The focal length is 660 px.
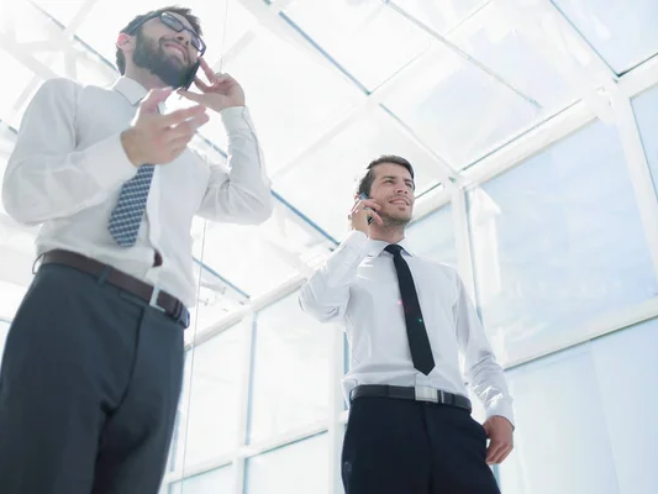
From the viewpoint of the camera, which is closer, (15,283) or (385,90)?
(385,90)

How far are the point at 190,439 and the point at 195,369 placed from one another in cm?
68

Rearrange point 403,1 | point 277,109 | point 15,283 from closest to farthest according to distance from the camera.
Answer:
point 403,1 → point 277,109 → point 15,283

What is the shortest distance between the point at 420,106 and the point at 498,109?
533 mm

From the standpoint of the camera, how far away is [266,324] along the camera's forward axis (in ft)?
20.4

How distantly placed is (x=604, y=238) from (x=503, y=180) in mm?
989

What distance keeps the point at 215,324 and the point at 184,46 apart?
18.1 ft

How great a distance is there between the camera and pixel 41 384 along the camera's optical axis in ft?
2.94

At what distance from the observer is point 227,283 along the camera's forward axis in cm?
650

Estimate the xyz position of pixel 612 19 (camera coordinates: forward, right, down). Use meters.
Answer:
(3.60, 1.55, -1.24)

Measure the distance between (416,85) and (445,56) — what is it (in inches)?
13.9

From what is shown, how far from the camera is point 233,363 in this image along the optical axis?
6435 mm

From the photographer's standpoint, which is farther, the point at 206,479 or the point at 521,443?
the point at 206,479

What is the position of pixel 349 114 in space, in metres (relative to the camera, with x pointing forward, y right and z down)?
(4.64, 0.15, -0.93)

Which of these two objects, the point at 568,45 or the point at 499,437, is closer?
the point at 499,437

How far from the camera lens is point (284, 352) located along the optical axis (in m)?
5.88

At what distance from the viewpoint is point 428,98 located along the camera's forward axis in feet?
14.5

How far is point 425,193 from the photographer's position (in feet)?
16.4

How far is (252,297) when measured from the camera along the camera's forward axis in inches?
254

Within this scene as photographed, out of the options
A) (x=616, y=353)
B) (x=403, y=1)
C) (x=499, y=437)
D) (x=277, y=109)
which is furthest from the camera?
(x=277, y=109)

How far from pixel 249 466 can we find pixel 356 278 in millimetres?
4139

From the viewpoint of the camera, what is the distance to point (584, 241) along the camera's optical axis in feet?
12.0

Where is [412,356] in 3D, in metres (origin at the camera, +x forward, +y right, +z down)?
(1.75, 0.22, 0.29)
